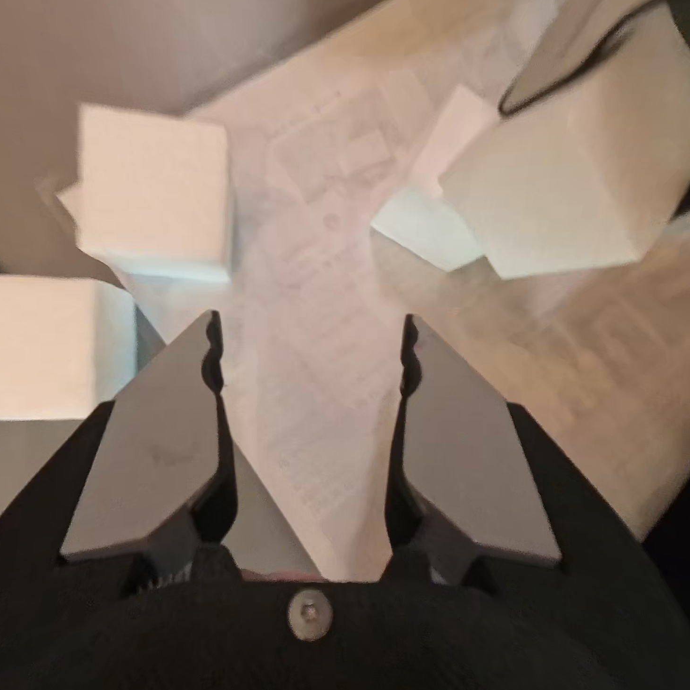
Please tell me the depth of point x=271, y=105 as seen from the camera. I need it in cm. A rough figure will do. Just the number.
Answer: 19
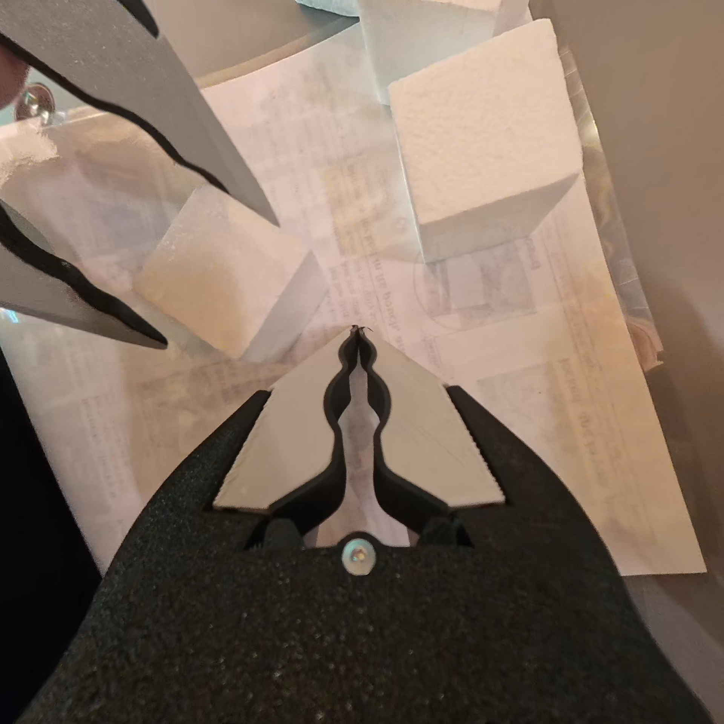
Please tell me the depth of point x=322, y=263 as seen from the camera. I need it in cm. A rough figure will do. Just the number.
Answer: 16
